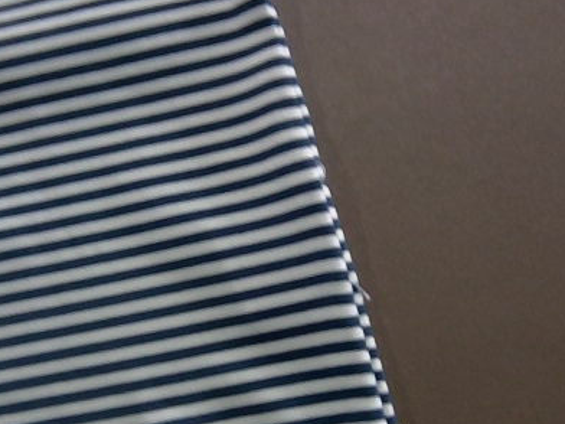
Q1. Work out how far the surface at (362, 126) is from the camera's viewpoint. I need it in mm.
A1. around 197 millimeters

Q2. Work out how far the surface at (545, 95) is from the camera's viewpoint. I need it in mm.
A2. around 196 millimeters

Q3. Work out how far the surface at (408, 192) is from the camera's viewpoint. I need it in mm.
A3. around 193 millimeters

Q4. Work out how far the surface at (420, 110) is from the camera's viewpoint. I need it in mm.
A4. around 197 millimeters

Q5. Work out how far the surface at (460, 179) is from the camera's viewpoint. I need it in mm.
A5. around 193 millimeters

Q6. Work out how far the surface at (459, 9) is from the camera's viewpoint. I need it in mm.
A6. around 202 millimeters

